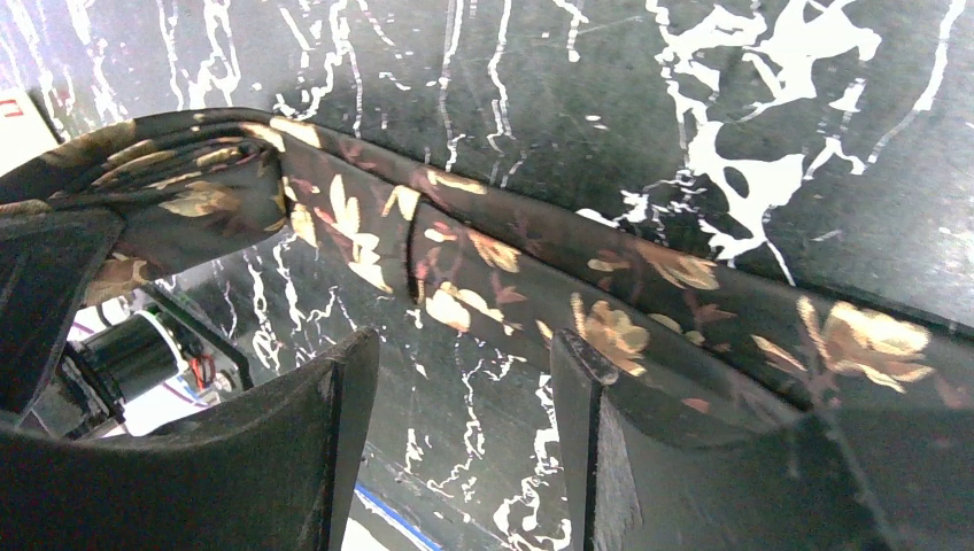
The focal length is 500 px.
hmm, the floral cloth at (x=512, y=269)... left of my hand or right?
right
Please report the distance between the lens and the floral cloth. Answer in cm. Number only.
17.6
